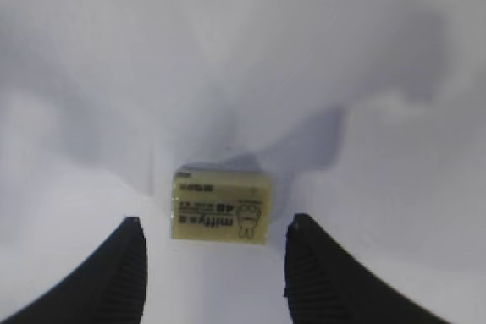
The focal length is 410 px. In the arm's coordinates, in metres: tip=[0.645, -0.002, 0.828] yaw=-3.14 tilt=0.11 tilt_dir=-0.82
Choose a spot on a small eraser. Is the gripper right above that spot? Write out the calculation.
Small eraser: at (218, 205)
Going straight down, the gripper lands at: (215, 205)
Offset right in the image ~ 0.001 m
Offset up in the image ~ 0.000 m
Image right, in the arm's axes = (cos(yaw), sin(yaw)) = (cos(-3.14), sin(-3.14)) = (-1.000, -0.002)
Image up, in the arm's axes = (-sin(yaw), cos(yaw)) = (0.002, -1.000)
Move = offset right * image right + offset up * image up = 0.001 * (-1.000, -0.002) + 0.000 * (0.002, -1.000) = (-0.001, 0.000) m
New position = tip + move = (0.645, -0.002) + (-0.001, 0.000) = (0.644, -0.002) m
Distance to move = sqrt((-0.001)**2 + 0.000**2) = 0.001 m
Lined up (within 0.02 m)? 0.001 < 0.02, so yes
